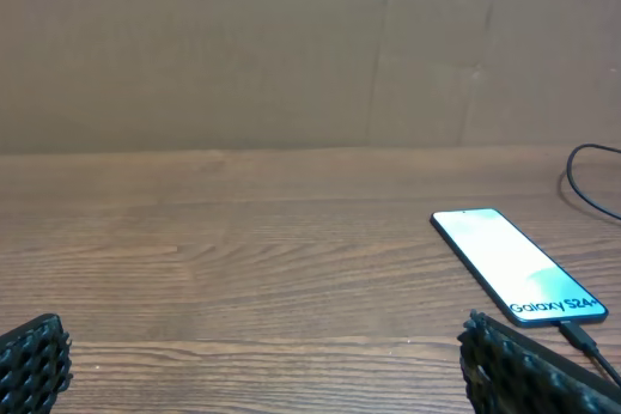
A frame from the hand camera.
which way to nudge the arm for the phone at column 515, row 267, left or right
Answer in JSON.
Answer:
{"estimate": "right"}
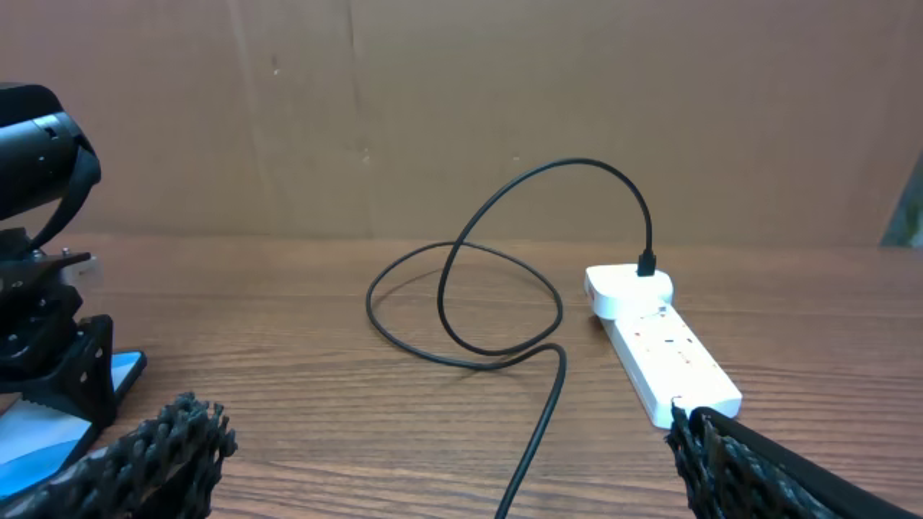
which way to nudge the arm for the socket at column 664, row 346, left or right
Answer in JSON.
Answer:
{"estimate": "right"}
